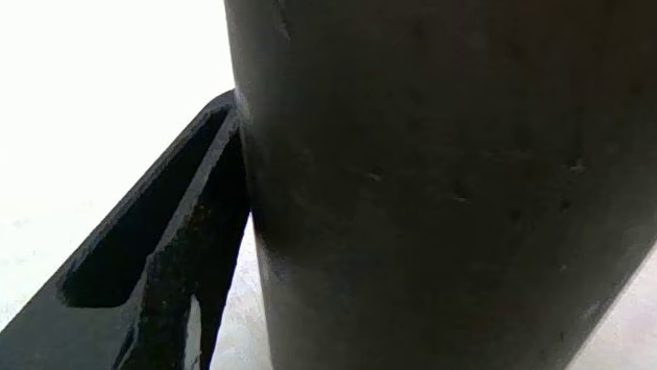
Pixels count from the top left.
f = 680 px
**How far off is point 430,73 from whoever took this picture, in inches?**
2.8

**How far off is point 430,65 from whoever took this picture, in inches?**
2.7

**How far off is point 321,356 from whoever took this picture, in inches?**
5.0

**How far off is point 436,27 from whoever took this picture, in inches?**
2.6

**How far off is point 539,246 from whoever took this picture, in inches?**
3.4

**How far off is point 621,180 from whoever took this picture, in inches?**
3.1

